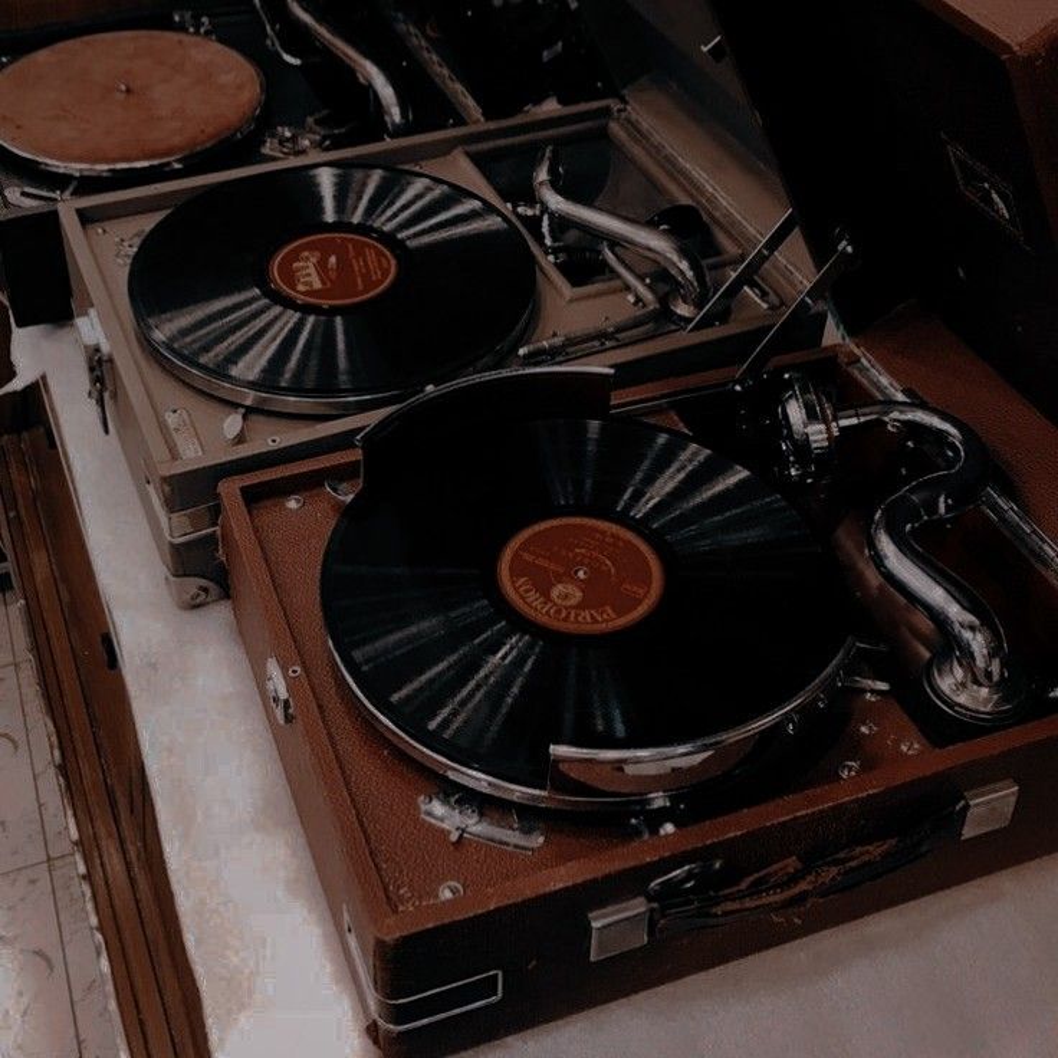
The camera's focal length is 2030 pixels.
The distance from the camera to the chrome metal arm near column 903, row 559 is 99.0cm.
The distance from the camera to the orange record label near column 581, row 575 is 98.2cm.
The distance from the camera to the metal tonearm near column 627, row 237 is 119.5cm.
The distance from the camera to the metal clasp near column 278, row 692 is 98.5cm.
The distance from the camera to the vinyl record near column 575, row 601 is 96.8cm.
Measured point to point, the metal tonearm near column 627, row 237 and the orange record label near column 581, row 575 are 29.0cm apart.
